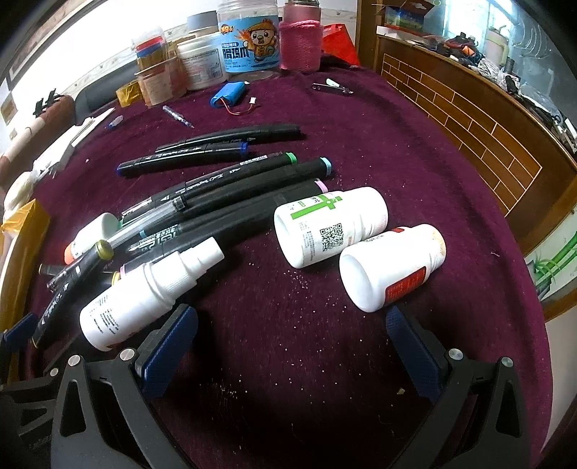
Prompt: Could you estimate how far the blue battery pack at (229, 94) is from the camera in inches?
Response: 9.1

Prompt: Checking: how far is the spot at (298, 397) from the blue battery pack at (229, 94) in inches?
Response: 12.3

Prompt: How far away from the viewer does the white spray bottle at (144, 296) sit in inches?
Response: 3.5

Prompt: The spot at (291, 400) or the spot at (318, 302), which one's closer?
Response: spot at (291, 400)

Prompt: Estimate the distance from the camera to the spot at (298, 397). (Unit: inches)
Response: 3.4

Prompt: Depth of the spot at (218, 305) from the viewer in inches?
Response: 4.4

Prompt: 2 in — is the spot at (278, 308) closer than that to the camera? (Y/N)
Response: N

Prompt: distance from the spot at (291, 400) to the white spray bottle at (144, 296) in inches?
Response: 3.4

